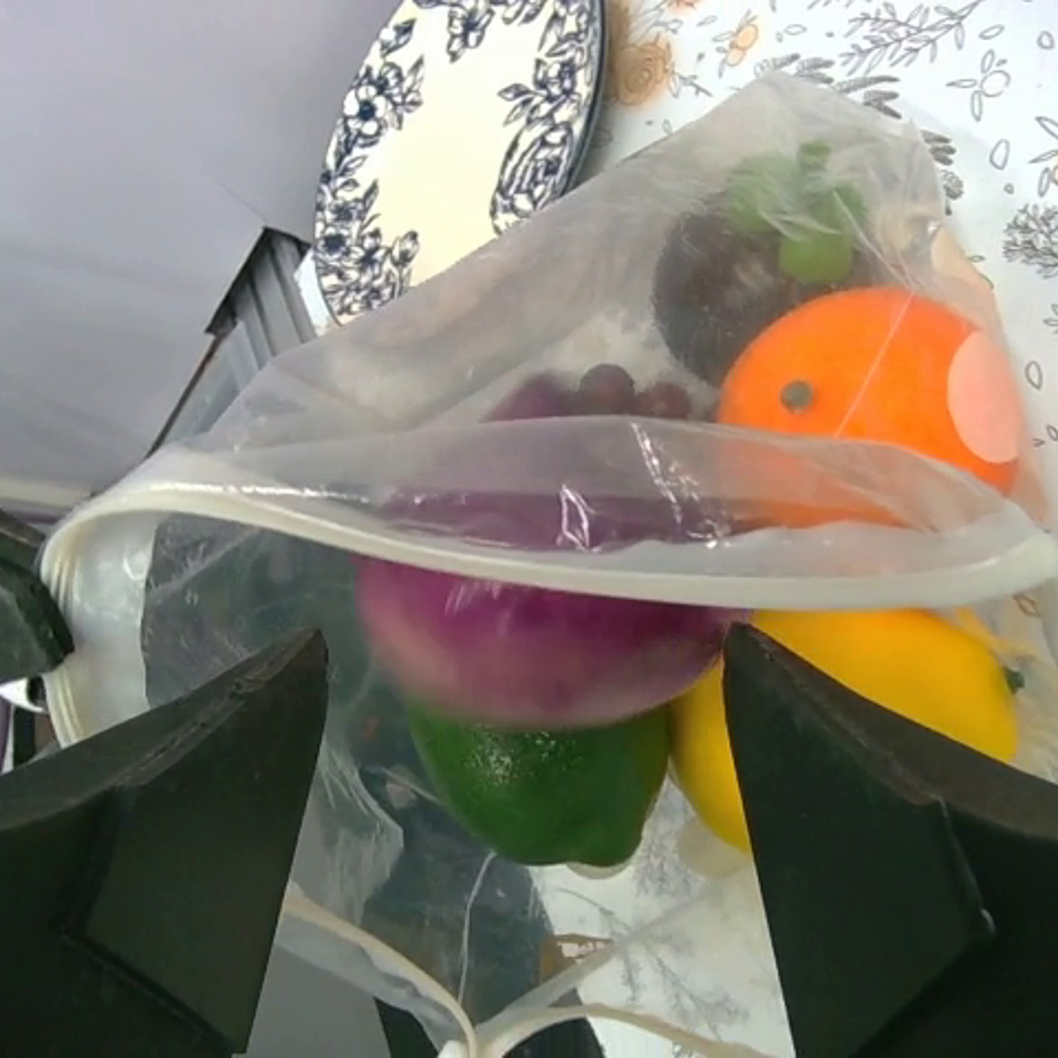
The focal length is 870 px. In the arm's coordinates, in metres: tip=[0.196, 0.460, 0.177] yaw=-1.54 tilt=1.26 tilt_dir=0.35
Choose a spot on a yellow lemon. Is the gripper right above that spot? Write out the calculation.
Yellow lemon: at (907, 660)
Where the gripper would land: (523, 649)
Gap right in the image ≈ 0.029 m
Gap up in the image ≈ 0.004 m
Image right, in the arm's axes = (cos(yaw), sin(yaw)) = (cos(-1.54), sin(-1.54)) = (0.031, -1.000)
Image up, in the arm's axes = (-sin(yaw), cos(yaw)) = (1.000, 0.031)
Move = gap right × image right + gap up × image up = 0.029 × (0.031, -1.000) + 0.004 × (1.000, 0.031) = (0.005, -0.029) m
Target = tip + move = (0.196, 0.460) + (0.005, -0.029) = (0.201, 0.431) m
Length of the move = √(0.005² + (-0.029)²) = 0.029 m
Lined up (within 0.02 m)? 0.029 ≥ 0.02, so no
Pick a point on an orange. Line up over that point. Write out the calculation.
Orange: at (880, 364)
Where the gripper would land: (523, 649)
Gap right in the image ≈ 0.035 m
Gap up in the image ≈ 0.071 m
Image right, in the arm's axes = (cos(yaw), sin(yaw)) = (cos(-1.54), sin(-1.54)) = (0.031, -1.000)
Image up, in the arm's axes = (-sin(yaw), cos(yaw)) = (1.000, 0.031)
Move = gap right × image right + gap up × image up = 0.035 × (0.031, -1.000) + 0.071 × (1.000, 0.031) = (0.072, -0.033) m
Target = tip + move = (0.196, 0.460) + (0.072, -0.033) = (0.268, 0.427) m
Length of the move = √(0.072² + (-0.033)²) = 0.079 m
Lined up to begin with (within 0.02 m)? 0.079 ≥ 0.02, so no
